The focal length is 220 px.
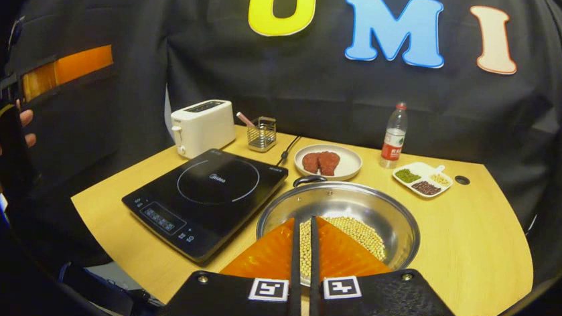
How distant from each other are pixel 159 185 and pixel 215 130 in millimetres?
300

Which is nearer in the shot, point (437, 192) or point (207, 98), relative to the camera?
point (437, 192)

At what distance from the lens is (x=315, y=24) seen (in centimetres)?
61.4

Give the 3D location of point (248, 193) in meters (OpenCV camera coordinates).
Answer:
(-0.067, 0.085, 0.437)

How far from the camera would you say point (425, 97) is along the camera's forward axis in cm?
57.4

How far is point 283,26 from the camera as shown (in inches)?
25.73

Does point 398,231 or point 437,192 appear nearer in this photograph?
point 398,231

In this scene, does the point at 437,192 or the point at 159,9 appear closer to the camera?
the point at 437,192

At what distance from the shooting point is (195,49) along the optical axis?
859mm

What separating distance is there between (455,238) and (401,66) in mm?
605

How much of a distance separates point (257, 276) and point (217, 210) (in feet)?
1.04

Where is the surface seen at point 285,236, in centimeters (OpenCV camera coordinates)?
(0.2, 5.7, 12.8)

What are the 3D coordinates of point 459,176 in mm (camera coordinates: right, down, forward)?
(557, 90, 508)

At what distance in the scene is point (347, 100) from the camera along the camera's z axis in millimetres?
705

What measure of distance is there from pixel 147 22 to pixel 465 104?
5.503ft

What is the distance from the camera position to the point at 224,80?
2.854 ft

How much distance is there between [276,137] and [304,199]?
0.45 metres

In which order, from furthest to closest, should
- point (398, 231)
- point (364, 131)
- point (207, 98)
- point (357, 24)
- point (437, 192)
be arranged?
point (207, 98)
point (364, 131)
point (357, 24)
point (437, 192)
point (398, 231)

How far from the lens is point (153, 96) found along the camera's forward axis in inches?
42.06

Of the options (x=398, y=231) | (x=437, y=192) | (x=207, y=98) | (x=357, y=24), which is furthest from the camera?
(x=207, y=98)

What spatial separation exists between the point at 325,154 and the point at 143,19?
1.40 meters

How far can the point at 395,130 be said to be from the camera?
556 mm

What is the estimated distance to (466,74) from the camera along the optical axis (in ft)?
1.50
